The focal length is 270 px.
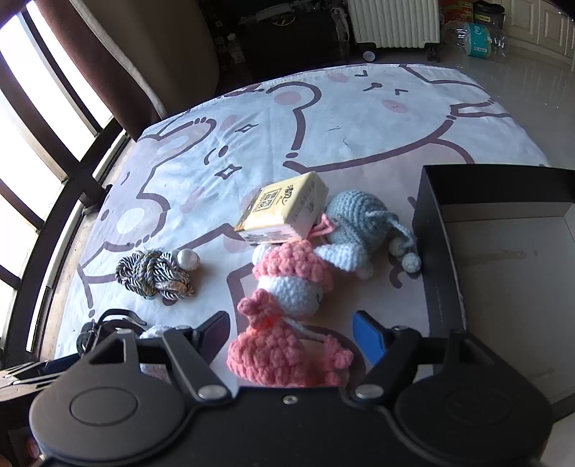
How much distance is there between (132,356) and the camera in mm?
66

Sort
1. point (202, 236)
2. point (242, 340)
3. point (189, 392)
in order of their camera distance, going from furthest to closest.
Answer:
point (202, 236)
point (242, 340)
point (189, 392)

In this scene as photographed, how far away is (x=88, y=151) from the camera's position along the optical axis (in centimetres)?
46.0

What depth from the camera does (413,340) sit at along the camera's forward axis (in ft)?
0.265

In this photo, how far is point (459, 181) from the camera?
0.163 metres

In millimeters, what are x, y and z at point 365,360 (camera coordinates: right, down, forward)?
(50, 78, 170)

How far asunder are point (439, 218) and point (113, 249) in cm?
37.5

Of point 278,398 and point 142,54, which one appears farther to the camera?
point 142,54

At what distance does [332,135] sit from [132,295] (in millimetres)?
299

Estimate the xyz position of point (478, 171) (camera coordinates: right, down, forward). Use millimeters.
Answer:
(133, -56, 153)

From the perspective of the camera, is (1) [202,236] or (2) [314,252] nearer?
(2) [314,252]

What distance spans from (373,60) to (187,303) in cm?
101.6

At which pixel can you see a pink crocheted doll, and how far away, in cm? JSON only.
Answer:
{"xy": [288, 316], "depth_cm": 16.5}

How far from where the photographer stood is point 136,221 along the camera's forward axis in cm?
32.2

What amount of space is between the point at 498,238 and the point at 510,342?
0.091 m

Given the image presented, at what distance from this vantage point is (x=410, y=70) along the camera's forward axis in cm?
36.2

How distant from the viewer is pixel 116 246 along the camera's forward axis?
0.310 metres

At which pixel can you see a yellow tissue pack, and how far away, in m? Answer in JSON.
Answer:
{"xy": [288, 212], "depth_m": 0.188}

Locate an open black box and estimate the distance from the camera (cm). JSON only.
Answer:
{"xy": [431, 223], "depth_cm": 15.4}

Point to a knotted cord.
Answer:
[155, 277]

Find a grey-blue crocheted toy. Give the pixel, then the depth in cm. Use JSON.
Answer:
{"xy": [363, 230], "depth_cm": 17.5}

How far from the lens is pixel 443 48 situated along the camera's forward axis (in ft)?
2.599
